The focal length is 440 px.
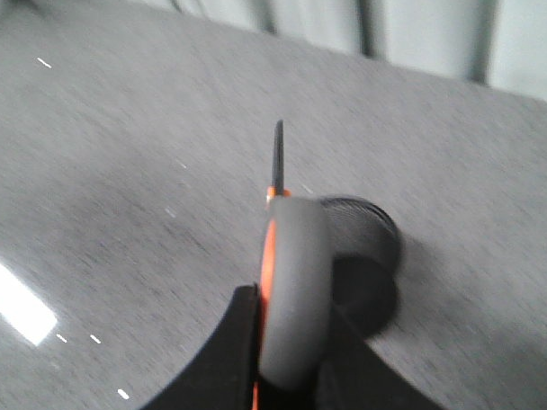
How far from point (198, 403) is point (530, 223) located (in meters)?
0.38

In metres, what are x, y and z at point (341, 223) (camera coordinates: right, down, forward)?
(0.054, 0.015, 0.347)

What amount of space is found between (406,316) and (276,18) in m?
0.45

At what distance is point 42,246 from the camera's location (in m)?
0.49

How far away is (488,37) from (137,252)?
421 mm

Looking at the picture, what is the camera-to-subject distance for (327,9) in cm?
53.1

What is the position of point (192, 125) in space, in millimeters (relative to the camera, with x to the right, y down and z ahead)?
(-98, -97, 539)

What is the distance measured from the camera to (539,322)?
331 mm

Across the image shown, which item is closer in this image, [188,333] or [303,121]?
[188,333]

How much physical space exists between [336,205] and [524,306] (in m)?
0.17

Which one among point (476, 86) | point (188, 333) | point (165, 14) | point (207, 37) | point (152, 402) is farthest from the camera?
point (165, 14)

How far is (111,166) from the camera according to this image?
53.5cm

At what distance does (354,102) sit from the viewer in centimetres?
49.5

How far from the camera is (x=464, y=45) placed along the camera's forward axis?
0.47 metres

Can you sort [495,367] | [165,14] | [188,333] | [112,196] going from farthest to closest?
[165,14]
[112,196]
[188,333]
[495,367]

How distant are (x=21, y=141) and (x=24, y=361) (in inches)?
12.42

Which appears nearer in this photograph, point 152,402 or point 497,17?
point 152,402

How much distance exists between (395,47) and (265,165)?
0.709 feet

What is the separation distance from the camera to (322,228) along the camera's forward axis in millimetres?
79

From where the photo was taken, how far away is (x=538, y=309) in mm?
335

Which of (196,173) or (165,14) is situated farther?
(165,14)

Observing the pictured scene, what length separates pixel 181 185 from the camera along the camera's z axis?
492 millimetres

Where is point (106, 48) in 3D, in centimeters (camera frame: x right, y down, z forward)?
(-25.6, -24.1, 68.1)
